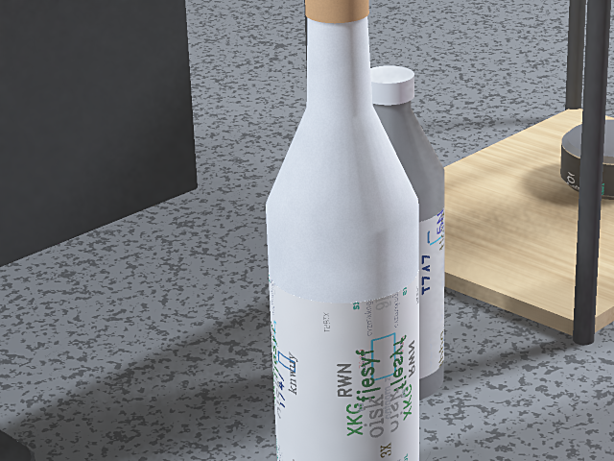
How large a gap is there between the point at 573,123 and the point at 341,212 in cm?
63.4

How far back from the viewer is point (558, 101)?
56.78 inches

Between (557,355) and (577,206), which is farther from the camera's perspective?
(577,206)

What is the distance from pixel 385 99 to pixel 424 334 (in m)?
0.15

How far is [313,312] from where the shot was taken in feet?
2.59

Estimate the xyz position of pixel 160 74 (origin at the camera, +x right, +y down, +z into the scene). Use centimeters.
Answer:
(-9.1, -9.7, 100.5)

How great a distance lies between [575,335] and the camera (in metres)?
1.04

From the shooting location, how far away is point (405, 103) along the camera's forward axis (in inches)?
36.48

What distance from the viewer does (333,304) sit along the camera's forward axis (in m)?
0.79

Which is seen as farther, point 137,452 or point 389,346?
point 137,452

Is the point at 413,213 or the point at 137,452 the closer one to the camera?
the point at 413,213

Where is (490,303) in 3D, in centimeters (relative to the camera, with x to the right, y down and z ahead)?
(12.5, 5.0, 109.8)

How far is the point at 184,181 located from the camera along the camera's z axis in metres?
1.05

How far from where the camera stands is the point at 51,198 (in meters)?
0.97

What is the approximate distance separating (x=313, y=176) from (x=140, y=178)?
26.8cm

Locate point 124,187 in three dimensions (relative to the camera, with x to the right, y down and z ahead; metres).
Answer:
(-0.114, -0.027, 1.010)

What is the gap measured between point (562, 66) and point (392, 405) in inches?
30.40

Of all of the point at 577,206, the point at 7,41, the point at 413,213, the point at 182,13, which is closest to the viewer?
the point at 413,213

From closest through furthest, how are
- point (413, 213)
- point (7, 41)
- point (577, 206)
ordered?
point (413, 213) < point (7, 41) < point (577, 206)

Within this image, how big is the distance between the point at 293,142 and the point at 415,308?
0.349 ft

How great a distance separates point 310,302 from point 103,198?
25.3 cm

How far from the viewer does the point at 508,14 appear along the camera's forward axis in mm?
1673

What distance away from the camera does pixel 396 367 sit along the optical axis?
81.1 centimetres
